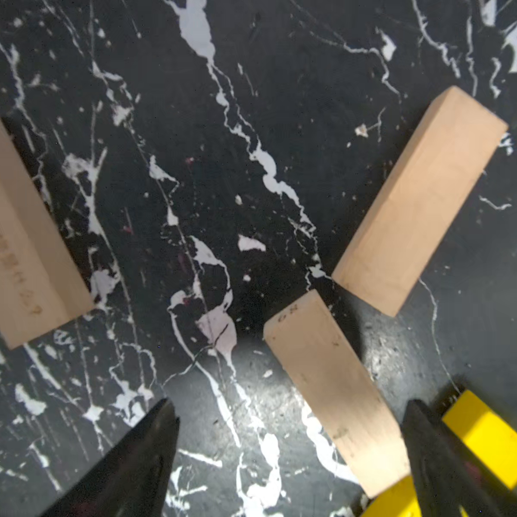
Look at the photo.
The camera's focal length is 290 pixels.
Does the yellow block at (485,433) sit on the left-hand side of the gripper in this picture? Answer yes or no.
Answer: No.
